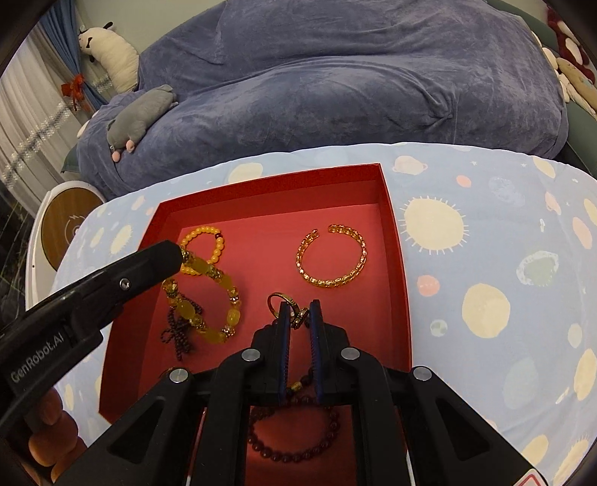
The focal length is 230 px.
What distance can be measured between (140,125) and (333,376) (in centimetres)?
116.5

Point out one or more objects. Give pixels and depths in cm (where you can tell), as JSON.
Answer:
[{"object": "tray", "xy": [393, 232], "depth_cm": 14.4}, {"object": "ring", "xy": [279, 300]}]

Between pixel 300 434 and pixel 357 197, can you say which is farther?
pixel 357 197

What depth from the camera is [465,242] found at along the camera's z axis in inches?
6.65

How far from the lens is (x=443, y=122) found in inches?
21.13

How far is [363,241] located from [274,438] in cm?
16.8

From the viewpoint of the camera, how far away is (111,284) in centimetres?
7.2

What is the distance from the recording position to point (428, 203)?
202 millimetres

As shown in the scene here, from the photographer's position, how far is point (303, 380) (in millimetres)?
140

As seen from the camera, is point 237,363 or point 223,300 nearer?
point 237,363

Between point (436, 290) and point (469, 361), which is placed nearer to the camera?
point (469, 361)

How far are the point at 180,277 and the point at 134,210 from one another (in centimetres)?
24.0

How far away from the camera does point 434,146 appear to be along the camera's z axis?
24.7 cm

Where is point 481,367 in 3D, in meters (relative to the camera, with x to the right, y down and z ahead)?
(0.132, 0.087, 0.111)

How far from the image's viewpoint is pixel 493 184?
0.19m

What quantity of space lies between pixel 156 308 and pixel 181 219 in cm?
10.8

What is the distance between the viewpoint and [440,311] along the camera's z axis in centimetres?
14.5

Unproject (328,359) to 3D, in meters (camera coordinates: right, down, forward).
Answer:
(0.011, 0.043, 0.078)
